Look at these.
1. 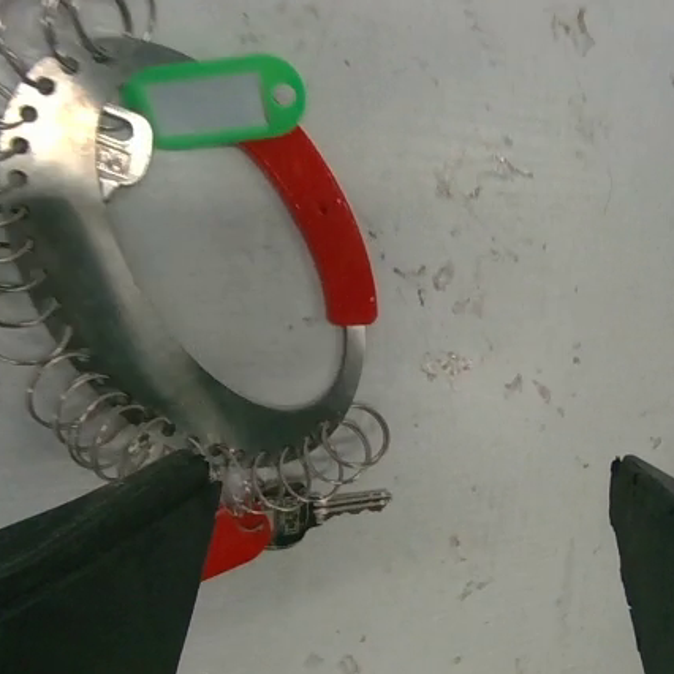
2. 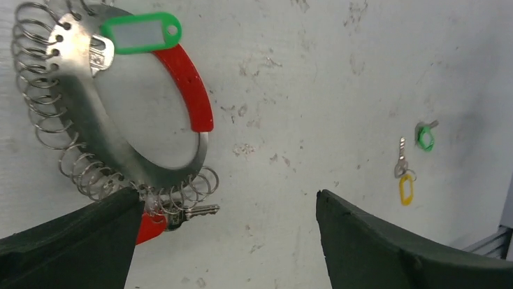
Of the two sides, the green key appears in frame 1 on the left.
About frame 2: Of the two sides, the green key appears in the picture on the left.
